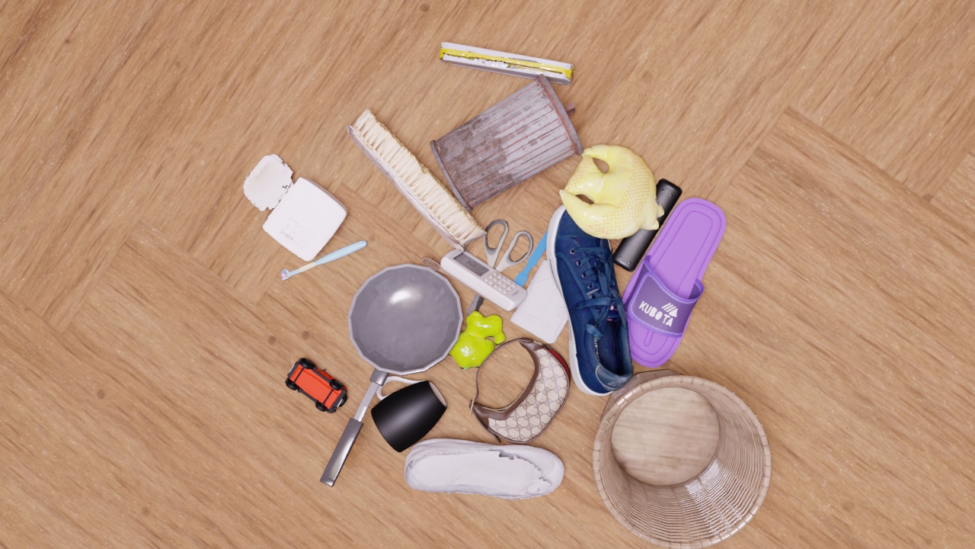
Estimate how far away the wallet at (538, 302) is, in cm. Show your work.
Opposite edges: (549, 262), (516, 325)
Real span parallel to the image plane ≈ 11.1 cm
Span in pixels = √((549 − 516)² + (325 − 262)²) = 71 px
Focal length ≈ 700 px
Depth = focal length × real span / span in pixels = 700 × 11.1 / 71 = 109.4 cm
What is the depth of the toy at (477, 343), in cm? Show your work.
Opposite edges: (455, 361), (500, 316)
Real span parallel to the image plane ≈ 10.0 cm
Span in pixels = √((500 − 455)² + (361 − 316)²) = 64 px
Depth = focal length × real span / span in pixels = 700 × 10.0 / 64 = 109.4 cm
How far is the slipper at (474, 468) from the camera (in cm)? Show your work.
Opposite edges: (405, 461), (564, 475)
Real span parallel to the image plane ≈ 24.8 cm
Span in pixels = √((564 − 405)² + (475 − 461)²) = 160 px
Depth = focal length × real span / span in pixels = 700 × 24.8 / 160 = 108.5 cm
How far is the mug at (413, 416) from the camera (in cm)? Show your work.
Opposite edges: (378, 431), (441, 393)
Real span parallel to the image plane ≈ 11.6 cm
Span in pixels = √((441 − 378)² + (431 − 393)²) = 74 px
Depth = focal length × real span / span in pixels = 700 × 11.6 / 74 = 109.7 cm
